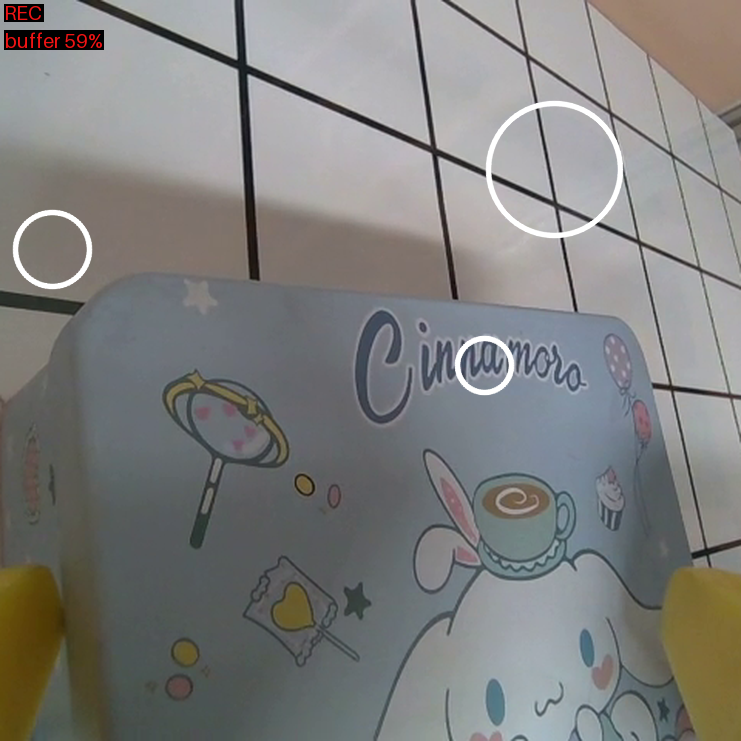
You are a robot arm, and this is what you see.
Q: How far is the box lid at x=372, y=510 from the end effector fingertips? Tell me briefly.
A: Something like 1.7 cm.
